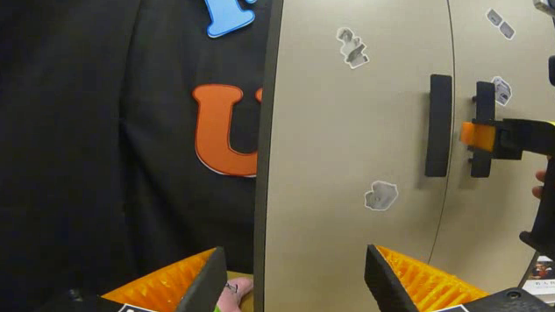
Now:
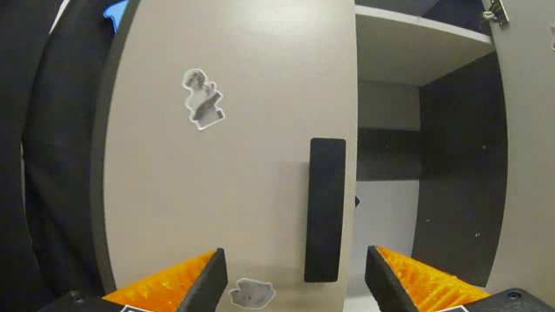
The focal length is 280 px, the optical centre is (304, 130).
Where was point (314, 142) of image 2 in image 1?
[432, 77]
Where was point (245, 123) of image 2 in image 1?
[384, 67]
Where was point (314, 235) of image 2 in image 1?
[434, 140]
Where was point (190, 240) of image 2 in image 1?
[343, 150]
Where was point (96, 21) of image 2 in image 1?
out of view
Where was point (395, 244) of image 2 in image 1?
hidden
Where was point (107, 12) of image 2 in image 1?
out of view
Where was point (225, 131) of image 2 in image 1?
[369, 70]
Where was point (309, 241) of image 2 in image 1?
[431, 144]
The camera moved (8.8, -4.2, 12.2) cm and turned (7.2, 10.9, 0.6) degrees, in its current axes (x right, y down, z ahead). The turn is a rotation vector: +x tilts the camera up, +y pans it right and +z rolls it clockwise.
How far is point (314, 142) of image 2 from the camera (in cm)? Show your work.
In image 1: (432, 77)
Lens distortion: too large to triangulate
Depth by eye ≈ 22.1 cm
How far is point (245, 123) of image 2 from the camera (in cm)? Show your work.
In image 1: (384, 67)
Lens distortion: too large to triangulate
Depth by eye ≈ 24.7 cm
